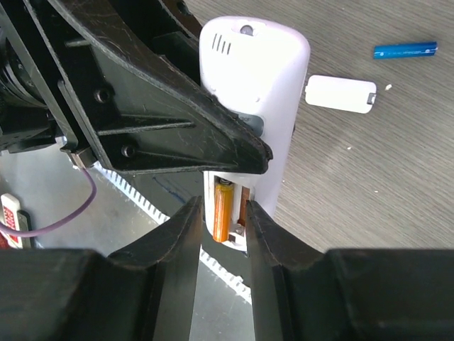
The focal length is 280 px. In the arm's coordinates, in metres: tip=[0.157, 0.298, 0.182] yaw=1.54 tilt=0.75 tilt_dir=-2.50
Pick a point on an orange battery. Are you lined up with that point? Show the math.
Orange battery: at (224, 187)
Spot straight below the gripper: (226, 201)
Error right in the picture ≈ 0.000 m
Error up in the picture ≈ 0.008 m
Picture right, in the arm's axes = (cos(yaw), sin(yaw)) = (cos(1.54), sin(1.54)) = (0.031, 1.000)
Picture up, in the arm's axes = (-sin(yaw), cos(yaw)) = (-1.000, 0.031)
Move = error right * picture right + error up * picture up = 0.000 * (0.031, 1.000) + 0.008 * (-1.000, 0.031) = (-0.008, 0.000) m
Goal = tip + move = (0.157, 0.298) + (-0.008, 0.000) = (0.149, 0.298) m
Length of the move = sqrt((-0.008)^2 + 0.000^2) = 0.008 m
Lined up (within 0.02 m)? 0.008 < 0.02, so yes
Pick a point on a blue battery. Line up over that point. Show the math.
Blue battery: at (420, 49)
Spot straight below the gripper: (226, 201)
Error right in the picture ≈ 0.083 m
Error up in the picture ≈ 0.088 m
Picture right, in the arm's axes = (cos(yaw), sin(yaw)) = (cos(1.54), sin(1.54)) = (0.031, 1.000)
Picture up, in the arm's axes = (-sin(yaw), cos(yaw)) = (-1.000, 0.031)
Move = error right * picture right + error up * picture up = 0.083 * (0.031, 1.000) + 0.088 * (-1.000, 0.031) = (-0.085, 0.086) m
Goal = tip + move = (0.157, 0.298) + (-0.085, 0.086) = (0.072, 0.384) m
Length of the move = sqrt((-0.085)^2 + 0.086^2) = 0.121 m
Already lined up (within 0.02 m)? 0.121 >= 0.02, so no
